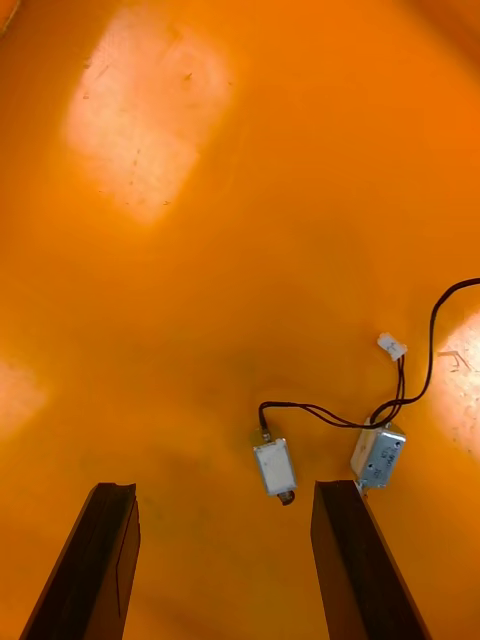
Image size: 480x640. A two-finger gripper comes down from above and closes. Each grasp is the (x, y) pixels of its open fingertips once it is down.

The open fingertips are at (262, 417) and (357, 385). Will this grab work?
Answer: No

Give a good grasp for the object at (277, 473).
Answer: [[226, 467], [318, 437]]

